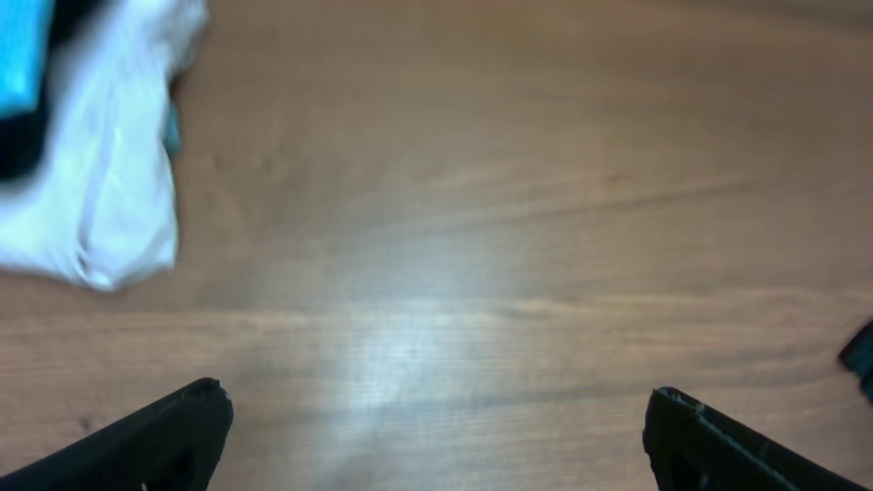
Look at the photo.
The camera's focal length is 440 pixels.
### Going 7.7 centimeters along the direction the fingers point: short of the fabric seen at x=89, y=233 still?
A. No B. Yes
B

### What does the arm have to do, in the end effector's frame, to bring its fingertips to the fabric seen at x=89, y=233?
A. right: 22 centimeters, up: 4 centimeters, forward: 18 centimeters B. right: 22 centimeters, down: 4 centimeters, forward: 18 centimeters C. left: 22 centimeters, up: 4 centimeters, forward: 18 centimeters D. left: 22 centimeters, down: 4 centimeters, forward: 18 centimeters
D

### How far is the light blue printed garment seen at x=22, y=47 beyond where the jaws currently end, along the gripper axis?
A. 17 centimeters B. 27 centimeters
A

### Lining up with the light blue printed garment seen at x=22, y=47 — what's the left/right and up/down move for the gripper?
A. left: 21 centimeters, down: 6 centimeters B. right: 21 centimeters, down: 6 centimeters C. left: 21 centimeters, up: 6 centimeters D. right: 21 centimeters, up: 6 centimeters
C

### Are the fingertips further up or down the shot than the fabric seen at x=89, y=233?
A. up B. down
B

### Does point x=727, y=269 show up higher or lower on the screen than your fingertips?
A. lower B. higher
B

